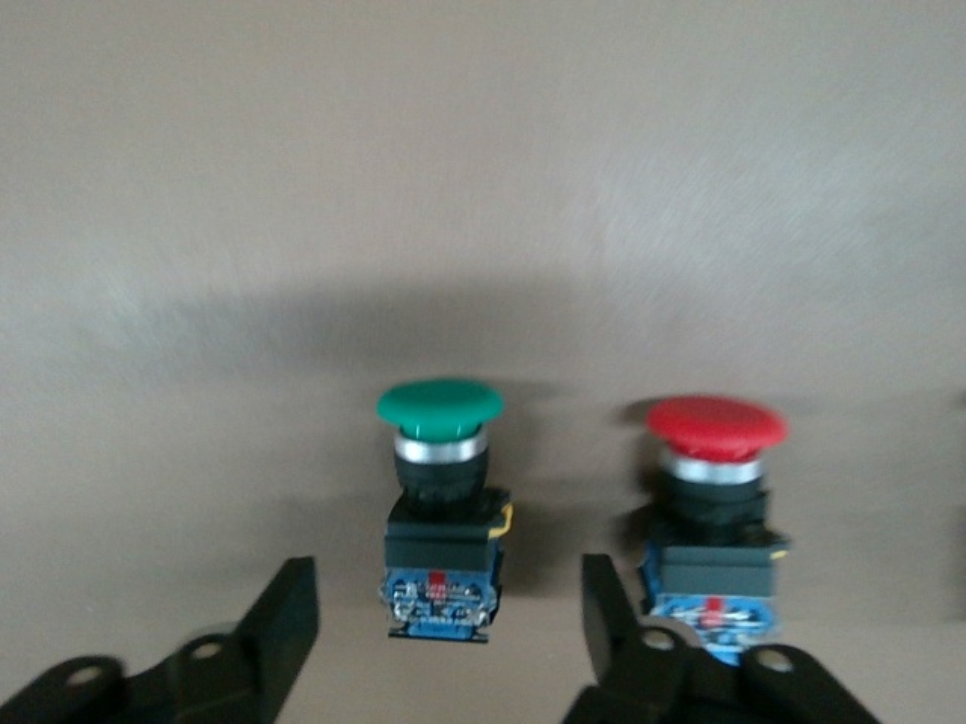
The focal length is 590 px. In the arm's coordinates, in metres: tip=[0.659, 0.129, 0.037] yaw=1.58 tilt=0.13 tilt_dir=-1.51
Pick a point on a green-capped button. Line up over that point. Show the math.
Green-capped button: at (438, 507)
Spot straight below the gripper: (455, 556)
Offset right in the picture ≈ -0.006 m
Offset up in the picture ≈ 0.014 m
Picture right, in the arm's axes = (cos(yaw), sin(yaw)) = (cos(1.58), sin(1.58)) = (-0.009, 1.000)
Picture up, in the arm's axes = (-sin(yaw), cos(yaw)) = (-1.000, -0.009)
Move = offset right × picture right + offset up × picture up = -0.006 × (-0.009, 1.000) + 0.014 × (-1.000, -0.009) = (-0.014, -0.006) m
New position = tip + move = (0.659, 0.129) + (-0.014, -0.006) = (0.645, 0.123) m
Length of the move = √((-0.014)² + (-0.006)²) = 0.015 m
Lined up before moving (within 0.02 m)? 0.015 < 0.02, so yes
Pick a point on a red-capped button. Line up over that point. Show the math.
Red-capped button: at (714, 507)
Spot straight below the gripper: (455, 556)
Offset right in the picture ≈ 0.075 m
Offset up in the picture ≈ 0.016 m
Picture right, in the arm's axes = (cos(yaw), sin(yaw)) = (cos(1.58), sin(1.58)) = (-0.009, 1.000)
Picture up, in the arm's axes = (-sin(yaw), cos(yaw)) = (-1.000, -0.009)
Move = offset right × picture right + offset up × picture up = 0.075 × (-0.009, 1.000) + 0.016 × (-1.000, -0.009) = (-0.017, 0.075) m
New position = tip + move = (0.659, 0.129) + (-0.017, 0.075) = (0.642, 0.204) m
Length of the move = √((-0.017)² + 0.075²) = 0.077 m
Lined up before moving (within 0.02 m)? 0.077 ≥ 0.02, so no
